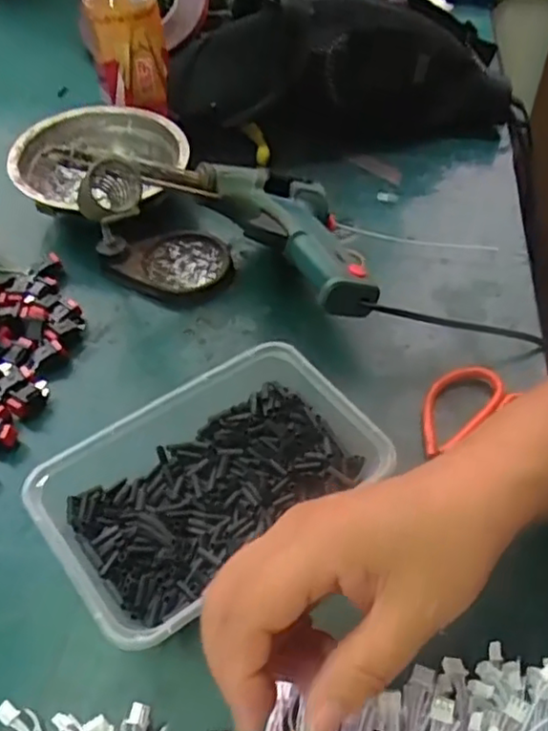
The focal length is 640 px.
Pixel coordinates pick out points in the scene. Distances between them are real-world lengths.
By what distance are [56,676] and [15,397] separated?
0.538 feet

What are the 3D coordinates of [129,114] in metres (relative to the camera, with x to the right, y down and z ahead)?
(-0.111, -0.194, 0.531)

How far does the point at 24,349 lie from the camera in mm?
415

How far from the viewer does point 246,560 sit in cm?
22.5

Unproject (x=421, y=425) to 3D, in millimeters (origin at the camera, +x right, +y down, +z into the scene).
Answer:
(89, 37, 377)

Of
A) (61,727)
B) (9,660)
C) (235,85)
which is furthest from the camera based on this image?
(235,85)

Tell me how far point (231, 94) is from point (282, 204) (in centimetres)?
13.2

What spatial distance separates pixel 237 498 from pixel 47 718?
0.134 metres

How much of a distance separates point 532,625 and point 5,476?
0.314 m

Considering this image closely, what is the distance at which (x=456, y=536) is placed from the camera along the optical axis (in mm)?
218

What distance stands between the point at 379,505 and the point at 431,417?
0.165 metres

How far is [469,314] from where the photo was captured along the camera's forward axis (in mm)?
449

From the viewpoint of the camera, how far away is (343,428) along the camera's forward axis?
0.350 meters

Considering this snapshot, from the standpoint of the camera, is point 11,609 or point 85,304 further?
point 85,304

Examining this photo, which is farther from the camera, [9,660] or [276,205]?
[276,205]

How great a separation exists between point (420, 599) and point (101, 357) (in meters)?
0.288

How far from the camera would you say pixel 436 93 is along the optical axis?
52.5cm

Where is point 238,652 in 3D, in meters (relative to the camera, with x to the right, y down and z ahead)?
(-0.011, 0.093, 0.201)

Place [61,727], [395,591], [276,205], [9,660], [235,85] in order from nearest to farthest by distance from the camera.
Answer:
1. [395,591]
2. [61,727]
3. [9,660]
4. [276,205]
5. [235,85]

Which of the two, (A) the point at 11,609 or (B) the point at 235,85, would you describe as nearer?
(A) the point at 11,609

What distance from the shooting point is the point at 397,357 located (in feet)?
1.383

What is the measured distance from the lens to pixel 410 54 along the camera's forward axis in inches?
19.98

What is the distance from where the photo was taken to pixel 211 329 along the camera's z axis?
436 mm
